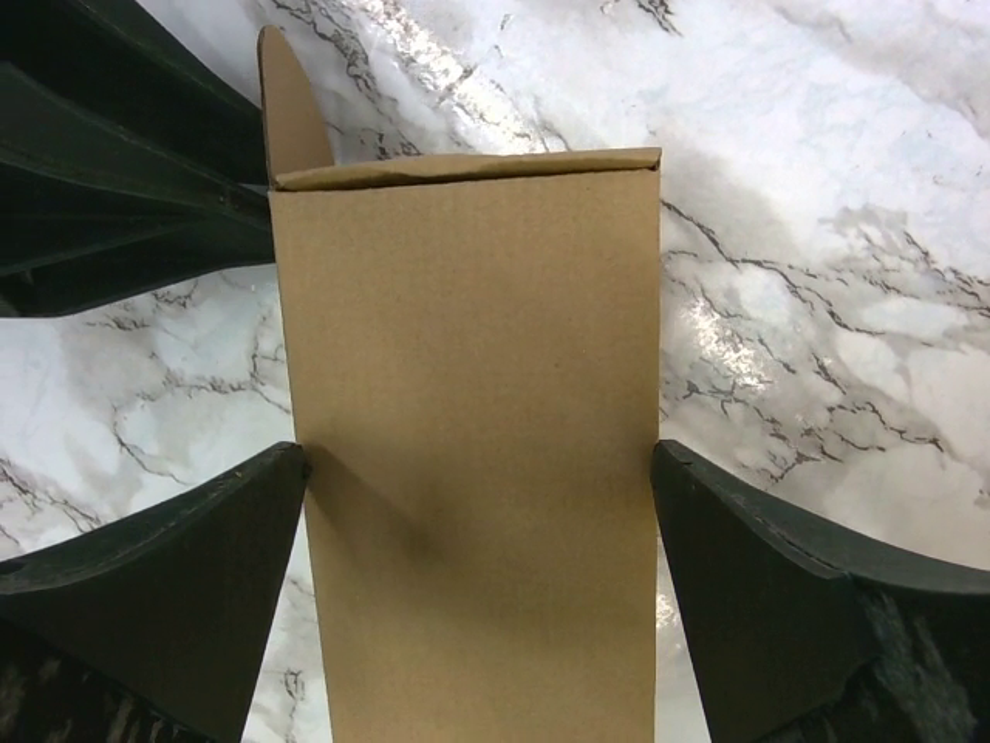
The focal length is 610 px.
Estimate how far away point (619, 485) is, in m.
0.151
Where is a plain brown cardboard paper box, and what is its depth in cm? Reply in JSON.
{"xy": [472, 297], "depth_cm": 14.3}
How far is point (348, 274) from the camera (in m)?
0.144
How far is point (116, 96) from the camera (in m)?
0.148
